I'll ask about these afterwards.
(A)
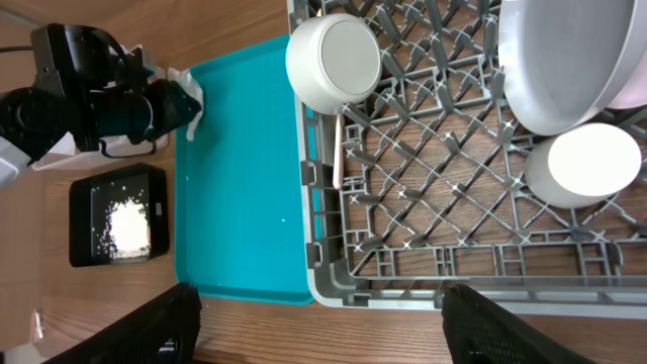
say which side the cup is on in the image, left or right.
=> right
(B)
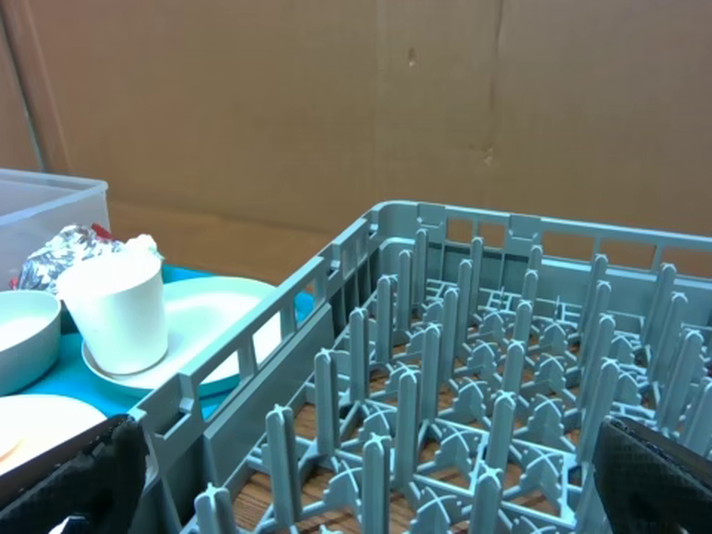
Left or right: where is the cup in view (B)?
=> left
